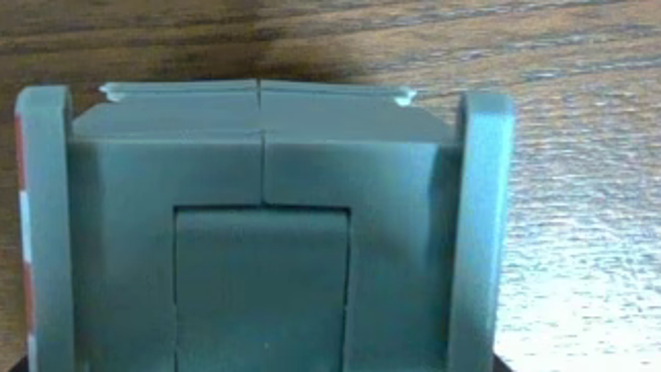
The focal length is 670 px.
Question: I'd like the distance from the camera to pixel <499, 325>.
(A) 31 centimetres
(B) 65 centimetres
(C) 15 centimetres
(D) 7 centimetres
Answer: (C) 15 centimetres

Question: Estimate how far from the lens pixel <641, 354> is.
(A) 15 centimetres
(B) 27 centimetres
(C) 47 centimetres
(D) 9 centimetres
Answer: (A) 15 centimetres

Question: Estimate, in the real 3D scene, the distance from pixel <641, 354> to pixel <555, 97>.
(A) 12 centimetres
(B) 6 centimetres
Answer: (B) 6 centimetres

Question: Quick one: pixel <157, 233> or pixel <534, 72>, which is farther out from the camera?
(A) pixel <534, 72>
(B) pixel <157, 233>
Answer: (A) pixel <534, 72>

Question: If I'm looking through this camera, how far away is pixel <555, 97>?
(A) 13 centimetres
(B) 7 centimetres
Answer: (A) 13 centimetres

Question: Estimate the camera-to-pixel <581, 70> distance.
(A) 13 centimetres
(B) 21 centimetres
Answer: (A) 13 centimetres

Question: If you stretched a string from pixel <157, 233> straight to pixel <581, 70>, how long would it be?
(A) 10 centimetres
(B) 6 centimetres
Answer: (A) 10 centimetres

